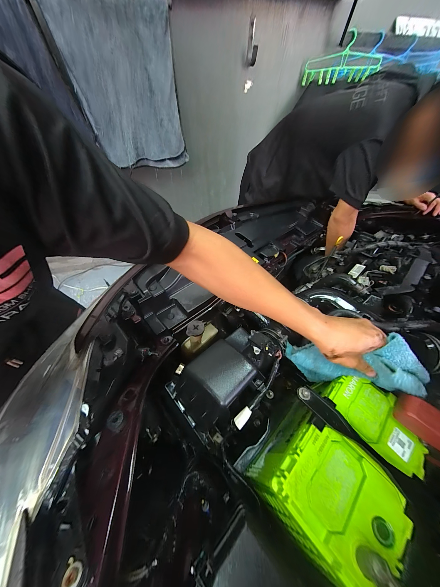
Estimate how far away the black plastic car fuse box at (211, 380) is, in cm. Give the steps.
Opposite edges: (176, 401), (249, 343)
Actual size ≈ 17.4 cm
Size in the image = √((249 − 176)² + (401 − 343)²) = 93 px
Focal length ≈ 190 px
Distance from the camera = focal length × actual size / size in the image = 190 × 17.4 / 93 = 35.5 cm
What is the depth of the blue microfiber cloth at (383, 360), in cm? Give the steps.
Opposite edges: (285, 352), (428, 372)
Actual size ≈ 24.3 cm
Size in the image = √((428 − 285)² + (372 − 352)²) = 144 px
Distance from the camera = focal length × actual size / size in the image = 190 × 24.3 / 144 = 32.1 cm
